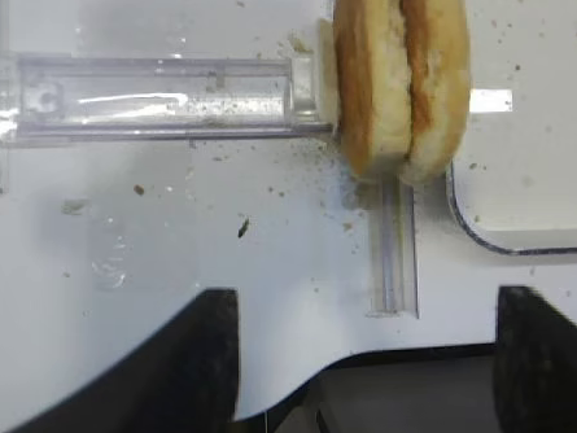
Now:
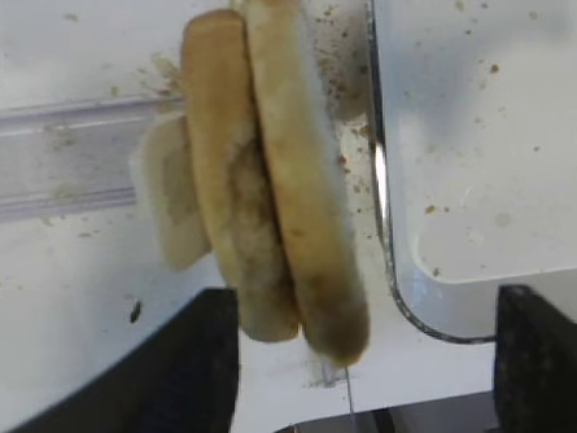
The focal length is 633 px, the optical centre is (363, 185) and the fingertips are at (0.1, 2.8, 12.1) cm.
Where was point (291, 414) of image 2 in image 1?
[352, 344]
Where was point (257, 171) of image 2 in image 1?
[401, 11]
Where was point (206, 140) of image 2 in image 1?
out of view
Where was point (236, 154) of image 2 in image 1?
out of view
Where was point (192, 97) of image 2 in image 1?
out of view
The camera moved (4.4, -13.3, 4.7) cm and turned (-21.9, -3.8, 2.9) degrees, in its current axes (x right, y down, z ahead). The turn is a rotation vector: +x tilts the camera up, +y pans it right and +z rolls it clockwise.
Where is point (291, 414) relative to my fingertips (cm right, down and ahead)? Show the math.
In image 1: (352, 344)
Lens distortion: small
Without the rotation = (352, 344) rotated by (21.9, 3.8, -2.9) degrees = (396, 98)
Shift in y = 98 - 414 = -316 px
Pixels from centre = 98 - 185 = -87 px
Depth = (focal length × move down - pixels from centre × move ahead) / shift = (633 × (-13.3) - (-87) × 4.7) / (-316) = (-8418.9 - (-408.9)) / (-316) = -8010 / (-316) = 25.3 cm
Right of the camera = (x - centre x) × depth / focal length = (291 - 363) × 25.3 / 633 = -2.9 cm
Down from the camera = (y - centre y) × depth / focal length = (414 - 185) × 25.3 / 633 = 9.2 cm
Offset = (right, down, depth) - fingertips = (-2.9, 9.2, 25.3) - (0.1, 2.8, 12.1) = (-3.0, 6.4, 13.2) cm
Between the fingers? no
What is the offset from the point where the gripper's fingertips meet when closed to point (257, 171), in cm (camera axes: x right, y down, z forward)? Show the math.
In image 1: (401, 11)
Lens distortion: small
Without the rotation = (401, 11) rotated by (21.9, 3.8, -2.9) degrees = (439, -303)
Shift in y = -303 - 171 = -474 px
Pixels from centre = -303 - 185 = -488 px
Depth = (focal length × move down - pixels from centre × move ahead) / shift = (633 × (-13.3) - (-488) × 4.7) / (-474) = (-8418.9 - (-2293.6)) / (-474) = -6125.3 / (-474) = 12.9 cm
Right of the camera = (x - centre x) × depth / focal length = (257 - 363) × 12.9 / 633 = -2.2 cm
Down from the camera = (y - centre y) × depth / focal length = (171 - 185) × 12.9 / 633 = -0.3 cm
Offset = (right, down, depth) - fingertips = (-2.2, -0.3, 12.9) - (0.1, 2.8, 12.1) = (-2.3, -3.1, 0.8) cm
Between the fingers? no
